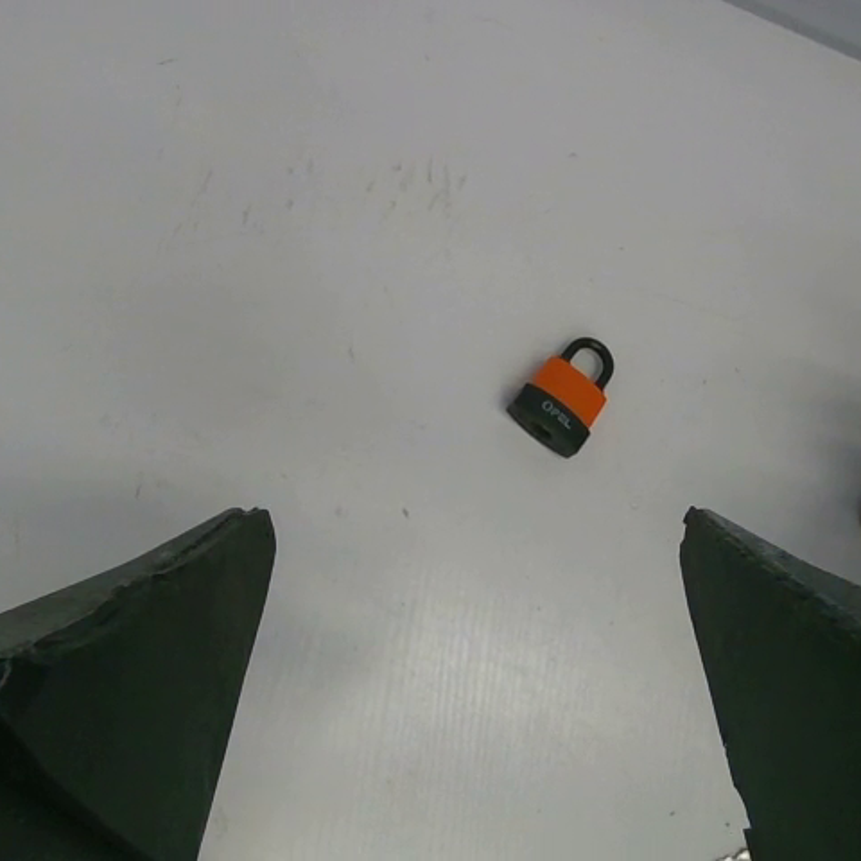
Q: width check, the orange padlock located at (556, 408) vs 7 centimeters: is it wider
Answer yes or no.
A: No.
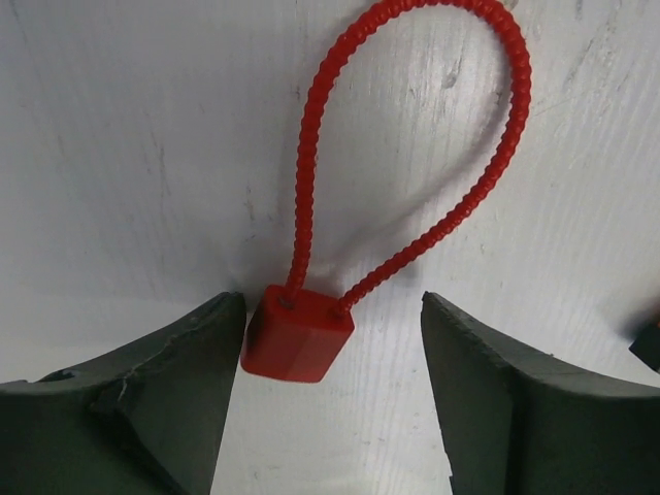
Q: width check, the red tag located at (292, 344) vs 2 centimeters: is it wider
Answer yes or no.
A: Yes.
